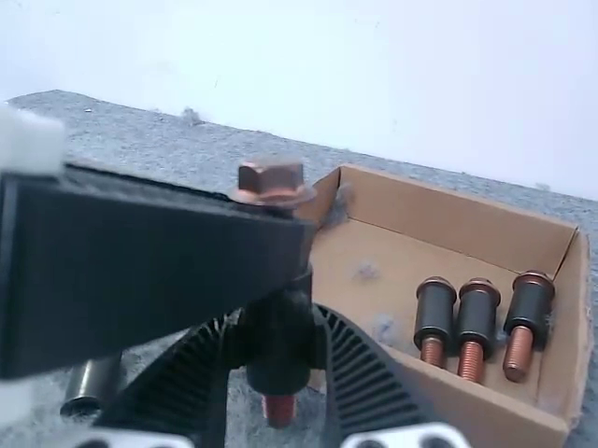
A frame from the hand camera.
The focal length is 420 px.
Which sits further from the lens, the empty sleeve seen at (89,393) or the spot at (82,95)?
The spot at (82,95).

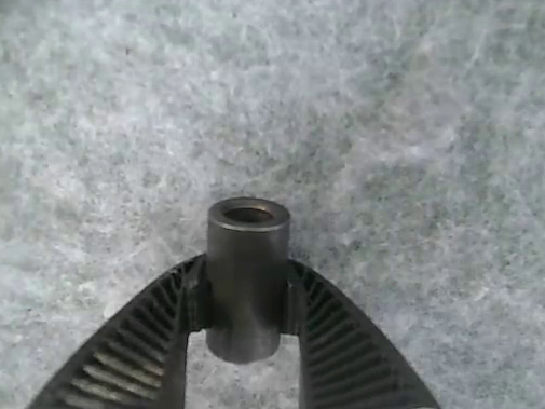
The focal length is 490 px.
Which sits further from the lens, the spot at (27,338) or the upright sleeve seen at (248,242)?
The spot at (27,338).

